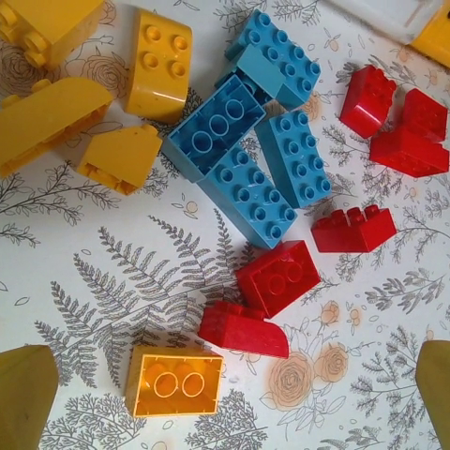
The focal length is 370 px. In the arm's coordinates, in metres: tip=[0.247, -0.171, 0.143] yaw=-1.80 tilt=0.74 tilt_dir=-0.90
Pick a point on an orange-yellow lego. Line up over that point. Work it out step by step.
Orange-yellow lego: pixel (161, 56)
Where the gripper would land: (122, 309)
Offset right in the picture ≈ 0.013 m
Offset up in the picture ≈ 0.142 m
Picture right, in the arm's axes = (cos(yaw), sin(yaw)) = (cos(-1.80), sin(-1.80)) = (-0.227, -0.974)
Picture up, in the arm's axes = (-sin(yaw), cos(yaw)) = (0.974, -0.227)
Move = offset right * picture right + offset up * picture up = 0.013 * (-0.227, -0.974) + 0.142 * (0.974, -0.227) = (0.135, -0.045) m
Target = tip + move = (0.247, -0.171) + (0.135, -0.045) = (0.382, -0.216) m
Distance to move = sqrt(0.135^2 + (-0.045)^2) = 0.142 m
Lined up before the move (within 0.02 m)? 0.142 >= 0.02, so no
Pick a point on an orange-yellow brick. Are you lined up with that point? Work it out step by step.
Orange-yellow brick: pixel (49, 28)
Where the gripper would land: (122, 309)
Offset right in the picture ≈ -0.045 m
Offset up in the picture ≈ 0.134 m
Picture right, in the arm's axes = (cos(yaw), sin(yaw)) = (cos(-1.80), sin(-1.80)) = (-0.227, -0.974)
Picture up, in the arm's axes = (-sin(yaw), cos(yaw)) = (0.974, -0.227)
Move = offset right * picture right + offset up * picture up = -0.045 * (-0.227, -0.974) + 0.134 * (0.974, -0.227) = (0.141, 0.013) m
Target = tip + move = (0.247, -0.171) + (0.141, 0.013) = (0.388, -0.158) m
Distance to move = sqrt(0.141^2 + 0.013^2) = 0.142 m
Lined up (within 0.02 m)? 0.142 >= 0.02, so no
